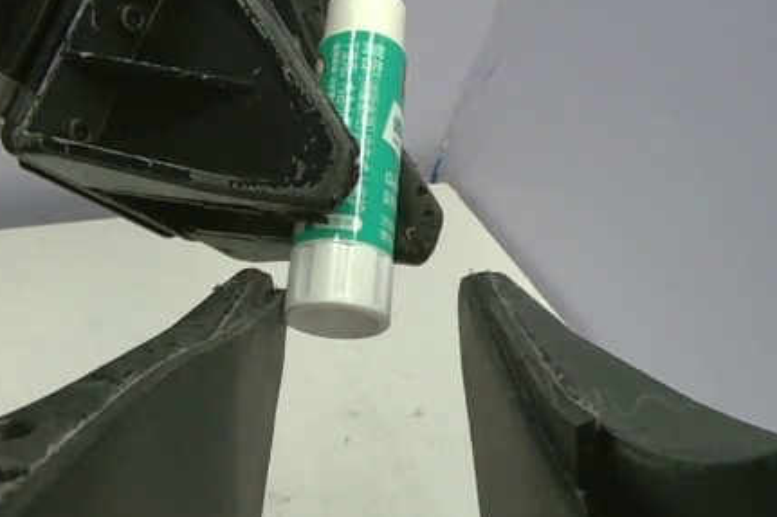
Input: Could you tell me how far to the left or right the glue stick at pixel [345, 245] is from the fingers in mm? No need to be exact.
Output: Left: 4 millimetres
